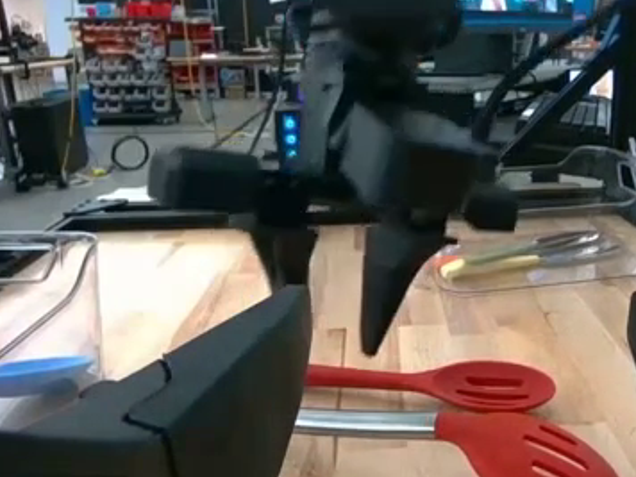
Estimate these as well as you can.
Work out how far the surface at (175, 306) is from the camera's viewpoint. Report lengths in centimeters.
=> The surface at (175, 306) sits about 56.5 centimeters away.
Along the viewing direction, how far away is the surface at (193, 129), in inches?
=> I'd estimate 179.3 inches.
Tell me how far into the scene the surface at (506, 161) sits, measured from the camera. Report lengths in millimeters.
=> Approximately 733 millimeters.
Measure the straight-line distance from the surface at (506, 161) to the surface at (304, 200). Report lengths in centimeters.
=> They're about 52.2 centimeters apart.
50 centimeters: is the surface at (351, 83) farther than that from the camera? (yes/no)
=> no
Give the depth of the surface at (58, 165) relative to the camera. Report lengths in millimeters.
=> Estimated at 3693 millimeters.
